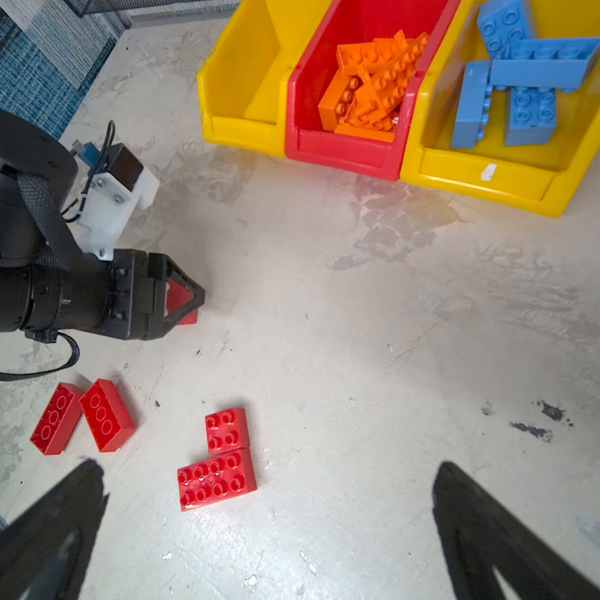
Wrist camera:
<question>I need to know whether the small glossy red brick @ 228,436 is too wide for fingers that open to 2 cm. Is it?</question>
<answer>yes</answer>
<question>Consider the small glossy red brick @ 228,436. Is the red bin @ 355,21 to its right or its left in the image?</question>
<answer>right</answer>
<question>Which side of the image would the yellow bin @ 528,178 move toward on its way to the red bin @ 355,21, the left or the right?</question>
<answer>left</answer>
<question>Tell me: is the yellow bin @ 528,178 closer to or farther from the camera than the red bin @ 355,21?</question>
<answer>closer</answer>
